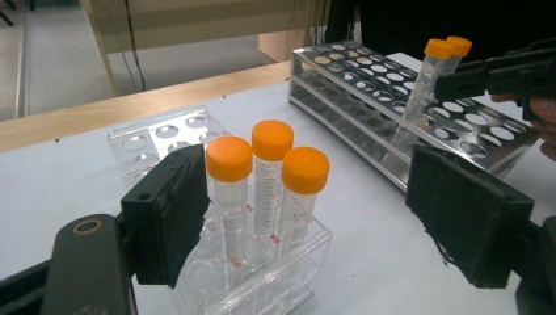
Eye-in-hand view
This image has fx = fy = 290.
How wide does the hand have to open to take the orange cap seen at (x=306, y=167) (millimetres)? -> 20 mm.
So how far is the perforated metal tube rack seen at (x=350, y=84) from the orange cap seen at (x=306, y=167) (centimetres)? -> 19.7 cm.
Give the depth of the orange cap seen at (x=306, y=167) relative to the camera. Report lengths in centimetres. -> 12.2 cm.
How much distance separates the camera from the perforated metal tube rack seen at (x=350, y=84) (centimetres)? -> 29.1 cm.
